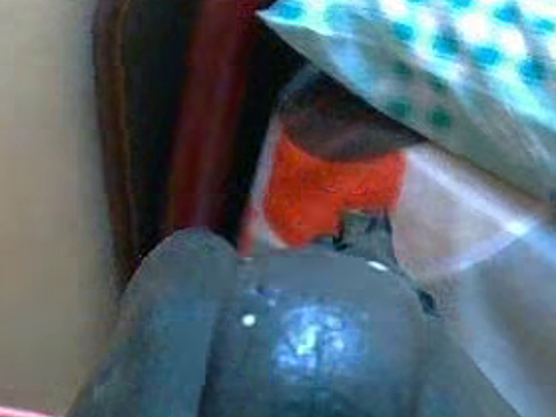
Which is farther out, the surface at (497, 130) or the surface at (96, 76)?
Answer: The surface at (96, 76), I'd say.
Which is farther out, the surface at (246, 218) or the surface at (349, 350)?
Answer: The surface at (246, 218), I'd say.
Which is farther out, the surface at (361, 82) or the surface at (4, 198)?
Answer: The surface at (4, 198), I'd say.
Is the surface at (58, 138) less than 10 in away from where the picture was taken? (Y/N)
Answer: N
Straight-line distance, the surface at (96, 76) to the surface at (497, 130)?
Answer: About 11.9 in.
Let me check the distance from the surface at (349, 350) to the surface at (58, 138).
Answer: Somewhere around 24.9 in.
